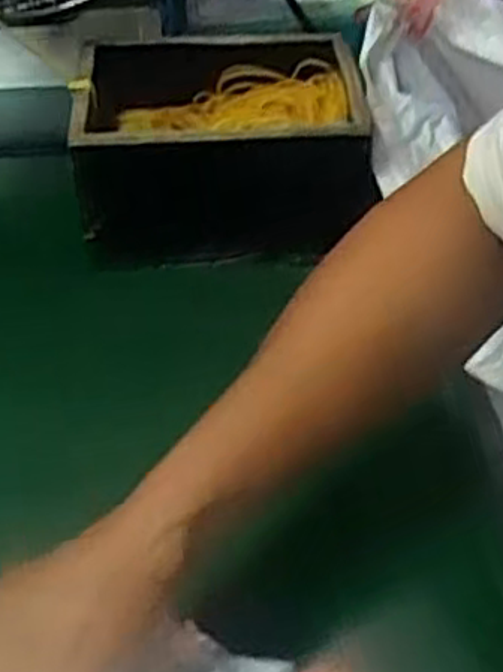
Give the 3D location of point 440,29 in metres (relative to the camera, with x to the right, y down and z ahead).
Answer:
(0.116, -0.188, 0.597)

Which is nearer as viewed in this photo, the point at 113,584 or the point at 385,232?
the point at 113,584

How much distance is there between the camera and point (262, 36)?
614mm

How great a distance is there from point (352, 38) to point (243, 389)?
32.3cm

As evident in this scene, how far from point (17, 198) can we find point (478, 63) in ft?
1.063

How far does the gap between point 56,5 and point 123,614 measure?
378 millimetres

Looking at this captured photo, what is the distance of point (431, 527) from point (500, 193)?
18.8 centimetres

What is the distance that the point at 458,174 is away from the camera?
1.336 feet

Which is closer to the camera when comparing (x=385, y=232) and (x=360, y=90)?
(x=385, y=232)

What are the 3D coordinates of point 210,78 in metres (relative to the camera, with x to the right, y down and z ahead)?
(-0.026, -0.164, 0.616)

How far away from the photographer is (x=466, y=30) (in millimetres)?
594

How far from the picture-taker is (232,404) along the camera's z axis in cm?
38.0

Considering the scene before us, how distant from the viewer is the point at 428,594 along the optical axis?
49.4 cm

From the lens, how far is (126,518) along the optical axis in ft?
1.188

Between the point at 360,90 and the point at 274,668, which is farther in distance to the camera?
the point at 360,90

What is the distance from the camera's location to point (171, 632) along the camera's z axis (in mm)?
424

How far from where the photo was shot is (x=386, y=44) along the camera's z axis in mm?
598

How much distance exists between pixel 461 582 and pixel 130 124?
32.8 centimetres

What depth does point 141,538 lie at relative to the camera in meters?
0.357

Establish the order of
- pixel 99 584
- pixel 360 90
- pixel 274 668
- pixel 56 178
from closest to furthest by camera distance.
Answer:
pixel 99 584 < pixel 274 668 < pixel 360 90 < pixel 56 178

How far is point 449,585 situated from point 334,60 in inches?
12.82

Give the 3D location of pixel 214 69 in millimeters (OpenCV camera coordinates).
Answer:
(-23, -169, 614)

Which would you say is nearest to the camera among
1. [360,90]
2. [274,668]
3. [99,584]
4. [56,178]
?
[99,584]
